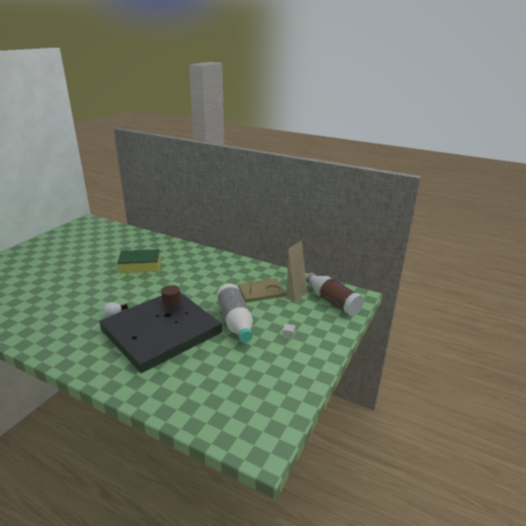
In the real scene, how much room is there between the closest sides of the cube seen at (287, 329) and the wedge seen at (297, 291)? approx. 13cm
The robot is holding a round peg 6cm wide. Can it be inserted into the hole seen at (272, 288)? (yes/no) no
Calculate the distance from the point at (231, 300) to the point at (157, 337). approx. 19cm
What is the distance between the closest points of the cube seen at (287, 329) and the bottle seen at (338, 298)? approx. 14cm
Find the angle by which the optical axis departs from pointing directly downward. approx. 61°
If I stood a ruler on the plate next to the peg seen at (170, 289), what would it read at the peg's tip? approx. 3cm
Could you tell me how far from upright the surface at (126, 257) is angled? approx. 88°
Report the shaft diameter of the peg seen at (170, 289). approx. 4cm
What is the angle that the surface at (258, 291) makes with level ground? approx. 1°
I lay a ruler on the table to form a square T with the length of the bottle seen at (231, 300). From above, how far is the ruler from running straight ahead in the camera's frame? approx. 73°
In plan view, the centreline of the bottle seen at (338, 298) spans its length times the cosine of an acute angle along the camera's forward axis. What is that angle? approx. 39°
